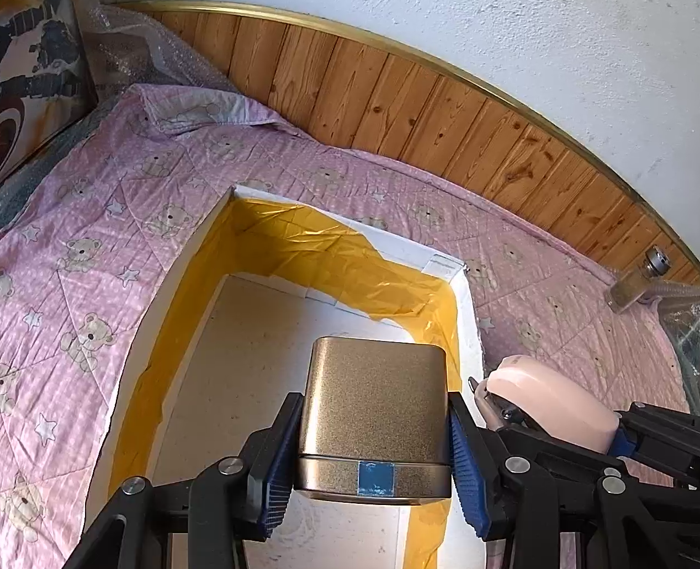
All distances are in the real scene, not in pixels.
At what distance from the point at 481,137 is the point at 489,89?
0.098 m

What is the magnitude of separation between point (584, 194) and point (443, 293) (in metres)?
0.514

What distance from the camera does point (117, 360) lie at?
0.262 meters

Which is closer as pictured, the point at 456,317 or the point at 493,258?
the point at 456,317

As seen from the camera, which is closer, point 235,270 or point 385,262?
point 385,262

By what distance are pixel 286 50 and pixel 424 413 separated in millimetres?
620

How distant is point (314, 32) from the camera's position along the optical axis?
18.22 inches

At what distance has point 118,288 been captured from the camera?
307 millimetres

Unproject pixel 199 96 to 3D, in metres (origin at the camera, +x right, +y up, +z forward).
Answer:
(-0.269, 0.334, 0.491)

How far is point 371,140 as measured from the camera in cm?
60.5

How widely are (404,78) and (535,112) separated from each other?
9.64 inches

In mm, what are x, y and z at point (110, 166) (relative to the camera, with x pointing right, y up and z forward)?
(-369, 188, 404)

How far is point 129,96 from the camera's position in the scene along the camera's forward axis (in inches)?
17.04

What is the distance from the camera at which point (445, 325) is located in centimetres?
31.2

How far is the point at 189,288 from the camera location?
0.818ft

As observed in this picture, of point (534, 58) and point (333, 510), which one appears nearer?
point (333, 510)

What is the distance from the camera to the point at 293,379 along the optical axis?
1.023 feet

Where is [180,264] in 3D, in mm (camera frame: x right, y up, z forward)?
(-120, 16, 220)

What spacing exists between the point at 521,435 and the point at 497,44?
593mm

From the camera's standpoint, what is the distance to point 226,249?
31.5cm

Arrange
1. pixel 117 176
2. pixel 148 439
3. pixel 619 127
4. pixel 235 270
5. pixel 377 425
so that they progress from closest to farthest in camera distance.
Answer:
pixel 377 425
pixel 148 439
pixel 235 270
pixel 117 176
pixel 619 127

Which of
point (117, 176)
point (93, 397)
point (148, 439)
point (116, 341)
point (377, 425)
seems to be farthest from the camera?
point (117, 176)

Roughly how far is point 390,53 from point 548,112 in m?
0.301
